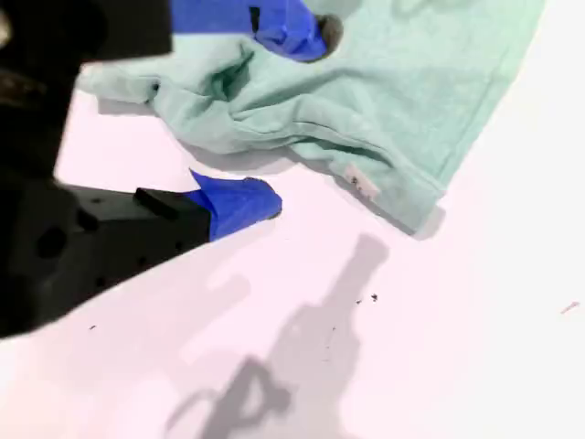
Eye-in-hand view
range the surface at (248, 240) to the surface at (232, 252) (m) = 0.012
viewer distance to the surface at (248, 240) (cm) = 20.1
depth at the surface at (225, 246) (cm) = 20.6
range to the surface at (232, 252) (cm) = 20.4
